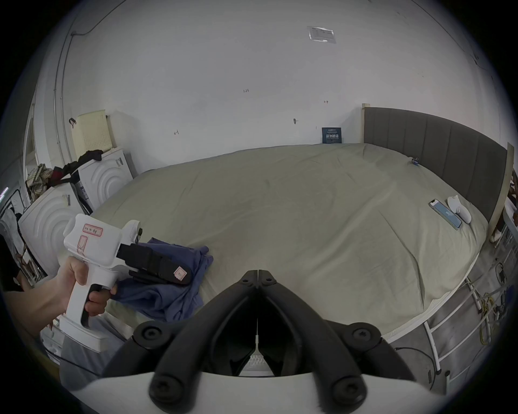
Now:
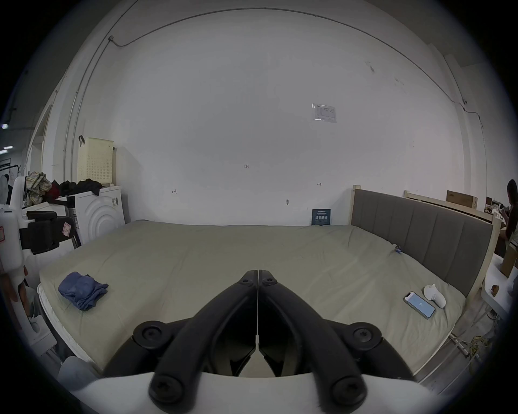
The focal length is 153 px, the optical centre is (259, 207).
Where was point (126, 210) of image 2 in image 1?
[131, 166]
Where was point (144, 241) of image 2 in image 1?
[152, 182]
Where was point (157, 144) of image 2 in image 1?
[149, 94]
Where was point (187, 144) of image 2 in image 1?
[180, 84]
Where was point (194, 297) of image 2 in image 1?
[205, 208]
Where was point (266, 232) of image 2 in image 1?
[275, 150]
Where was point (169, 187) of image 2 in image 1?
[169, 130]
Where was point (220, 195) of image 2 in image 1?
[223, 123]
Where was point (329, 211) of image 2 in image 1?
[339, 129]
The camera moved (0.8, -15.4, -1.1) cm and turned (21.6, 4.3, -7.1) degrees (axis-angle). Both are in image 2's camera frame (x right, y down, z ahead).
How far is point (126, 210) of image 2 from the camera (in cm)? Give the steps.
Match in image 1: (131, 166)
Lens distortion: too large to triangulate
Estimated depth ≈ 124.1 cm
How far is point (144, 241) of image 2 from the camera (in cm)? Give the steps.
Match in image 1: (152, 182)
Lens distortion: too large to triangulate
Estimated depth ≈ 76.4 cm
